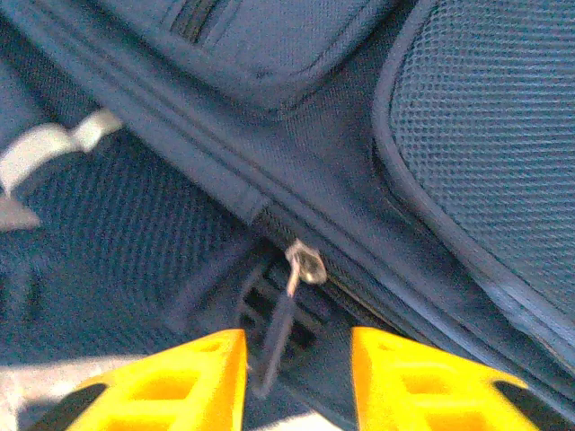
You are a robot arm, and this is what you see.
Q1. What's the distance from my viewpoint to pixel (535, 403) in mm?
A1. 56 mm

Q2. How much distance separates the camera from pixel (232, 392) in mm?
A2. 82 mm

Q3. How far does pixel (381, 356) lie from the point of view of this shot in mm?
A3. 73 mm

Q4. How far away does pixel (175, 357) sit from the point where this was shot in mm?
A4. 74 mm

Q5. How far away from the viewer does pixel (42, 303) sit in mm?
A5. 154 mm

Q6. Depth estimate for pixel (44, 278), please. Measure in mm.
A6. 154 mm

